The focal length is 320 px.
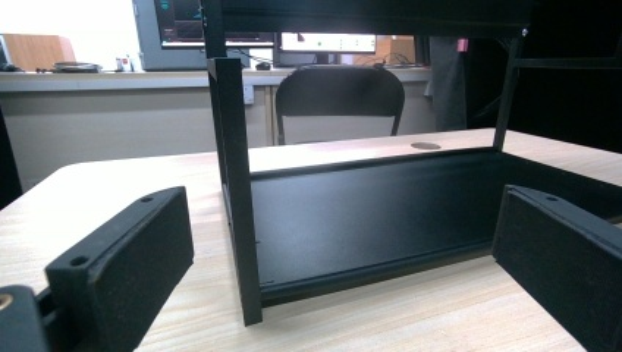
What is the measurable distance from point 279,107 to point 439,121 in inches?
33.81

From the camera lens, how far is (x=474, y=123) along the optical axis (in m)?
1.547

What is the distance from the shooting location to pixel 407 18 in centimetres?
32.0

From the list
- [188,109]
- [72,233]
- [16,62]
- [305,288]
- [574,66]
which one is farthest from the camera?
[16,62]

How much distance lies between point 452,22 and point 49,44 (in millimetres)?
3700

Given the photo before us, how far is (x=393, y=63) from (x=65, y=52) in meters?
2.951

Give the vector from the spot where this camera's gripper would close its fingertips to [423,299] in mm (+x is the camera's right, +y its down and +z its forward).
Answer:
(67, 76, 102)

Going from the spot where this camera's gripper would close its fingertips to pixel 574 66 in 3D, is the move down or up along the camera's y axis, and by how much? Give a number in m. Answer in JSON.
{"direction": "up", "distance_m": 0.146}

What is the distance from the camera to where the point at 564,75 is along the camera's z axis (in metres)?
1.204

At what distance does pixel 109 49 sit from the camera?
2922 mm

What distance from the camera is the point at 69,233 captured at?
0.308 metres

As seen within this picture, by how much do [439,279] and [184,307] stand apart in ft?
0.597

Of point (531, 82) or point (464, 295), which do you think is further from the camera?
point (531, 82)

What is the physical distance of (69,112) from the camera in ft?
4.210

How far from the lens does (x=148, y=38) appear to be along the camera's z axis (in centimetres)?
161.6

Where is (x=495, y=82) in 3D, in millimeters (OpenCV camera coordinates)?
(854, -434, 1467)

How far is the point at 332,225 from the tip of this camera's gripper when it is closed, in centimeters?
19.1

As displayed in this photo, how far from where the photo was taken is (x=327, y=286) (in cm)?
22.0

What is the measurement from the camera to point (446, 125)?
1.535 m

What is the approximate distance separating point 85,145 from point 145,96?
12.88 inches

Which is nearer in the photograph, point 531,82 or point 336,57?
point 531,82

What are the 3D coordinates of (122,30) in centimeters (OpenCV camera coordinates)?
(-171.4, -133.6, 288.2)

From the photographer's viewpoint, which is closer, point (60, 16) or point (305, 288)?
point (305, 288)

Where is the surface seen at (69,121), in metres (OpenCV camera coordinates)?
(-0.984, -0.227, 1.292)

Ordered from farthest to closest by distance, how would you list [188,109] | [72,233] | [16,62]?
[16,62], [188,109], [72,233]

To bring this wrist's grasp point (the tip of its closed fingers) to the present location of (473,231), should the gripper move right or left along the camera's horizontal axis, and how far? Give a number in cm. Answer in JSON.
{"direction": "right", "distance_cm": 13.8}

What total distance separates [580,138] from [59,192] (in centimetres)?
153.0
